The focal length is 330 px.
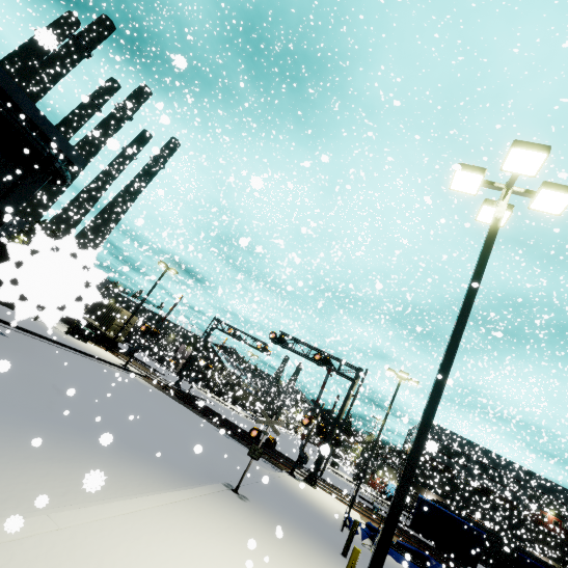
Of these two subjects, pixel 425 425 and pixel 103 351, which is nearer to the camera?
pixel 425 425

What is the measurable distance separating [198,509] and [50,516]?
4.32m

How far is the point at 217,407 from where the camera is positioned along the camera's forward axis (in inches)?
1766

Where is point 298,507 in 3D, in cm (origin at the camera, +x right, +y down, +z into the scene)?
(67, 995, 1489)

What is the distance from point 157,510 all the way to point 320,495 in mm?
16951

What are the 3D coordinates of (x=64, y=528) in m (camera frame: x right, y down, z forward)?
(-3.32, 3.71, 5.14)

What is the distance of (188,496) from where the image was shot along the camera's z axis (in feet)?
29.3

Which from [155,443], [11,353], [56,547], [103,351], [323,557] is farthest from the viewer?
[103,351]

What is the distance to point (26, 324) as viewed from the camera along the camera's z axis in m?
21.1

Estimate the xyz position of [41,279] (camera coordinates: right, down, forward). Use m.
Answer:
(-0.49, -0.01, 0.68)

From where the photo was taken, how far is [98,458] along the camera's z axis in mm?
8891

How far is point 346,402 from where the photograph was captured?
24.8m

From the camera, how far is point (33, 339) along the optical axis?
1951 cm

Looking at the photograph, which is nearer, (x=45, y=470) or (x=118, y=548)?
(x=118, y=548)

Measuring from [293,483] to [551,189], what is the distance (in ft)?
64.6

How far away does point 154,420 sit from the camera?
1686 cm

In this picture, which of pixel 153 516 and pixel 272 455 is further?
pixel 272 455

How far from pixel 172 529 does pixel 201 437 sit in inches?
522

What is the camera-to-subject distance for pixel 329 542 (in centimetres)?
1231

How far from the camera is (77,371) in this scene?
17769 millimetres

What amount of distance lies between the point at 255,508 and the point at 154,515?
539 centimetres

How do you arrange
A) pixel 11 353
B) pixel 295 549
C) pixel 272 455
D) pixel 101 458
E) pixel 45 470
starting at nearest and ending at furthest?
pixel 45 470 → pixel 101 458 → pixel 295 549 → pixel 11 353 → pixel 272 455

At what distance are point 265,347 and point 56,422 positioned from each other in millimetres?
28121
